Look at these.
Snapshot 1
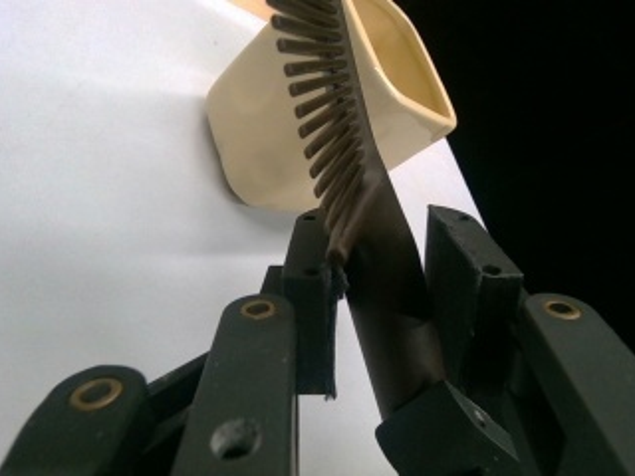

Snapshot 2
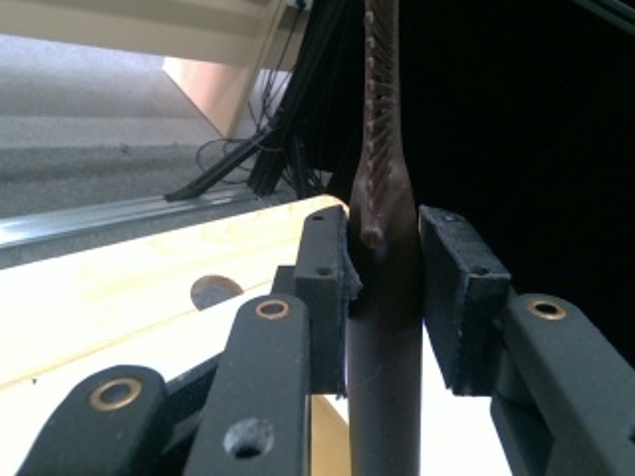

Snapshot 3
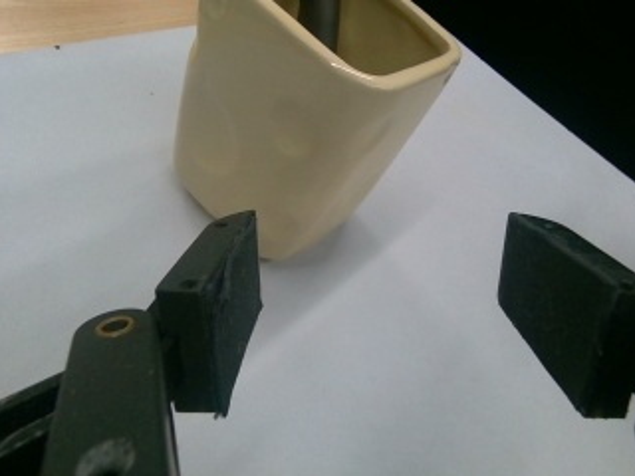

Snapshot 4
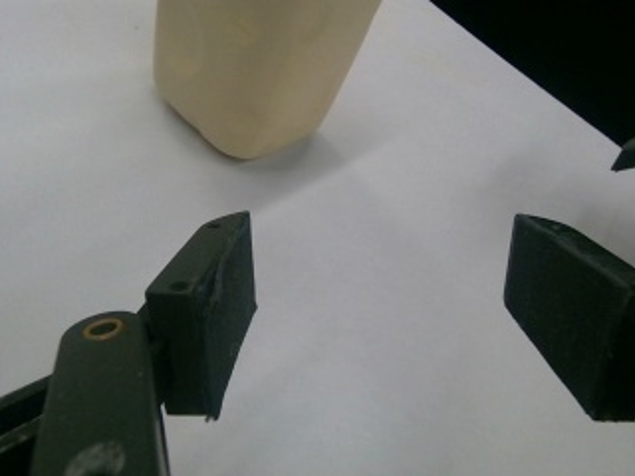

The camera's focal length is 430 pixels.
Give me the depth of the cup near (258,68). 19.2 centimetres.
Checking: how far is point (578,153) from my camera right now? 40.5 centimetres.
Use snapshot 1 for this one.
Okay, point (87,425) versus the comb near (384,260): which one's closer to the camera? Point (87,425).
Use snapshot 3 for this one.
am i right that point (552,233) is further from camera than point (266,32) No.
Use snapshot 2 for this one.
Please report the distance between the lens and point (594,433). 4.7 centimetres.
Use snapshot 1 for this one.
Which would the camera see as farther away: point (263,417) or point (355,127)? Point (355,127).
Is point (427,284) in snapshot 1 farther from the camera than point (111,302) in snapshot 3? No.
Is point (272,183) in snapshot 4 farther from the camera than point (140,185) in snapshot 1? Yes.
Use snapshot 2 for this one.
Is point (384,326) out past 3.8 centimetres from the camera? Yes.
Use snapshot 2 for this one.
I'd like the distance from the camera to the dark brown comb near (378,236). 9.3 centimetres.
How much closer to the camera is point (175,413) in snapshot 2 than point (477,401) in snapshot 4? 13.9 centimetres.
